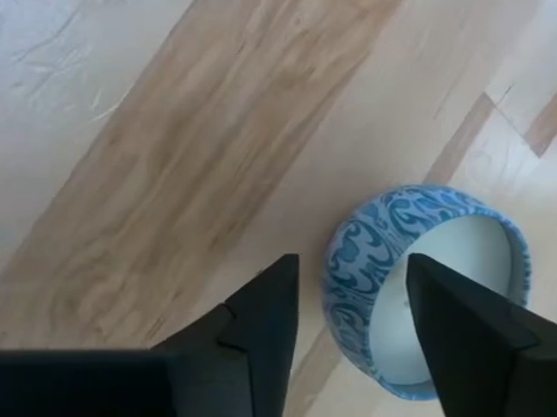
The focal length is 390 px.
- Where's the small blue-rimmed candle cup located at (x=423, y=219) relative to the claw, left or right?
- Right, as far as I can tell.
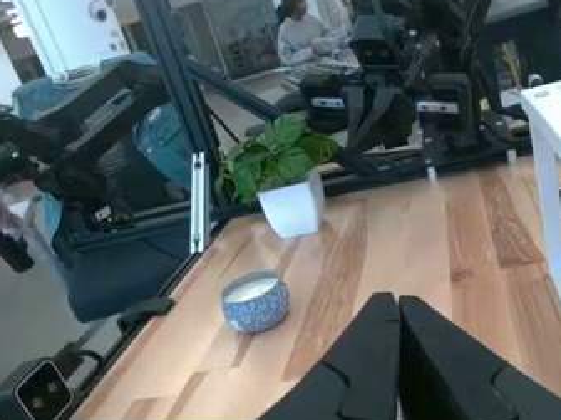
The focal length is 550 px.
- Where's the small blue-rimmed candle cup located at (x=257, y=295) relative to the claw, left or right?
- Left, as far as I can tell.
